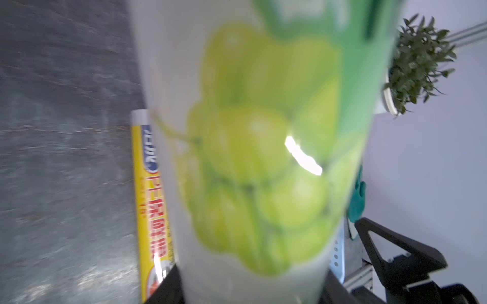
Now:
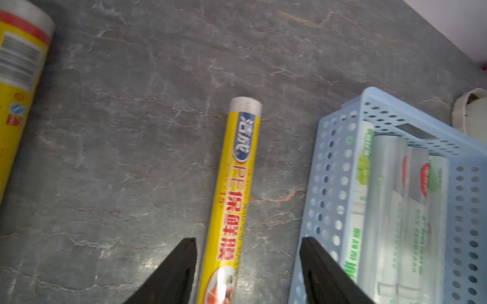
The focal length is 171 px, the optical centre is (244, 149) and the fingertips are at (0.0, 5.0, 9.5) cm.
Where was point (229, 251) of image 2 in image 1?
[161, 249]
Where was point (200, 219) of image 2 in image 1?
[127, 232]
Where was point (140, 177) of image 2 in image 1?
[39, 217]
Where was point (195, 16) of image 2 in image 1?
[55, 13]
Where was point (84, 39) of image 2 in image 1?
out of view
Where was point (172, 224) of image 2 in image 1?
[96, 247]
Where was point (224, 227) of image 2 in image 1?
[151, 232]
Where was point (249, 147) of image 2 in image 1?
[159, 156]
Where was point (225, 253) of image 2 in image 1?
[158, 252]
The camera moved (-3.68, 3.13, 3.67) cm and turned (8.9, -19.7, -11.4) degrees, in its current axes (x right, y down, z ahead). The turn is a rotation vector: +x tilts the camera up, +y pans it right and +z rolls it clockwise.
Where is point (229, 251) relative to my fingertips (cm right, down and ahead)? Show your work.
Same point in image 1: (161, 249)
Lens distortion: small
Corrected for the turn = (161, 249) rotated by (-8.9, 19.7, 11.4) degrees = (201, 260)
Disparity in x = 201 - 229 = -28 px
Pixels from centre = 201 - 244 = -43 px
Depth = (focal length * move right - pixels from centre * move ahead) / disparity = (171 * (-3.68) - (-43) * 3.67) / (-28) = (-629.28 - (-157.81)) / (-28) = -471.47 / (-28) = 16.8 cm
Right of the camera ≈ -1.4 cm
Down from the camera ≈ 9.4 cm
Offset = (right, down, depth) - fingertips = (-1.4, 9.4, 16.8) - (0.0, 5.0, 9.5) = (-1.4, 4.4, 7.3) cm
If I closed now, would that point be between the fingertips? no
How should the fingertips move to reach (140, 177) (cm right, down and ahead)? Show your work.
Same point in image 1: (39, 217)
Lens distortion: small, but non-square pixels can throw off triangulation
Depth ≈ 19.4 cm
Right of the camera ≈ -11.8 cm
Down from the camera ≈ 3.0 cm
Offset = (right, down, depth) - fingertips = (-11.8, 3.0, 19.4) - (0.0, 5.0, 9.5) = (-11.8, -2.0, 9.9) cm
If I closed now, would that point be between the fingertips? no
